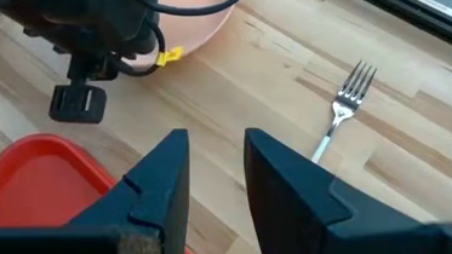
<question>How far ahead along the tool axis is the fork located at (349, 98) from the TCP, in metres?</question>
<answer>0.316 m.</answer>
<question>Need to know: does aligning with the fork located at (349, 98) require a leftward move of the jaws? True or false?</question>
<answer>False.</answer>
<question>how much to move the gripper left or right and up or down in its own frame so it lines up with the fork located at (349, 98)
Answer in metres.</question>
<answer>Right 0.179 m; down 0.122 m.</answer>
